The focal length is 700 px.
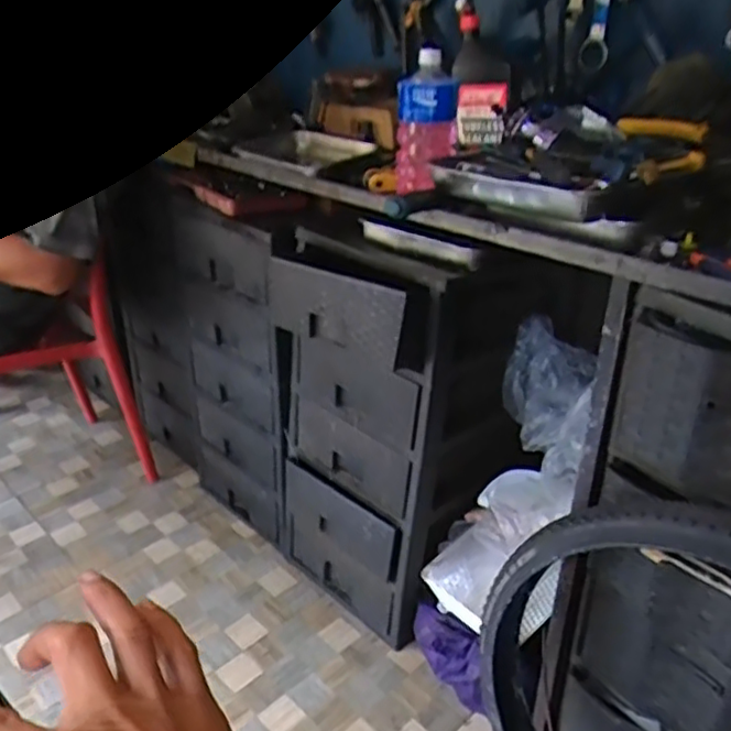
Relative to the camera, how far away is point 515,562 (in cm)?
96.3

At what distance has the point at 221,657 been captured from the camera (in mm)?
1401

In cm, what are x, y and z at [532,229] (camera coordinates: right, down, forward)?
(20.4, -16.6, 85.9)

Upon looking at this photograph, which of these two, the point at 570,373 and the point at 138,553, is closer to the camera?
the point at 570,373

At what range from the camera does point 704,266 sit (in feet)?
2.613

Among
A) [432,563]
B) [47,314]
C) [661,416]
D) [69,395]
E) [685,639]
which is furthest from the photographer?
[69,395]

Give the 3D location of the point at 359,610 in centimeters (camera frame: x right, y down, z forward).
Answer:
(-1.3, 51.5, 147.6)

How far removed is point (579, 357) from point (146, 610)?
1033 millimetres

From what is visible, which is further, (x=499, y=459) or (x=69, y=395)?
(x=69, y=395)

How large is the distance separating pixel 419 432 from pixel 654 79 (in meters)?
0.638

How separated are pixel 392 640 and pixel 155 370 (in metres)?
0.976

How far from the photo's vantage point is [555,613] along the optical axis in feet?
3.632

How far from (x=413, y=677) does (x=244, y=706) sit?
1.048 feet

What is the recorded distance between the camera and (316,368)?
1.305 meters

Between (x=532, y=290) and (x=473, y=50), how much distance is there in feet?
1.496

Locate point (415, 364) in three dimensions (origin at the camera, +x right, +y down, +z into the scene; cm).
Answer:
(8.1, -0.1, 112.9)

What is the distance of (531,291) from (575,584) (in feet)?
1.858

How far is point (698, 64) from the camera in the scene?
1026 mm

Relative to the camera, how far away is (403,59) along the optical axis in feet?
4.776

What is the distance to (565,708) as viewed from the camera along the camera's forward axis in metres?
1.135

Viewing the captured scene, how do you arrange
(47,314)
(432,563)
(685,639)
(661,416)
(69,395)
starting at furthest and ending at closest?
(69,395) > (47,314) > (432,563) > (685,639) > (661,416)

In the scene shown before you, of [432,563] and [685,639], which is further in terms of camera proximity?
[432,563]

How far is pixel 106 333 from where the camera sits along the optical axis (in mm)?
1624
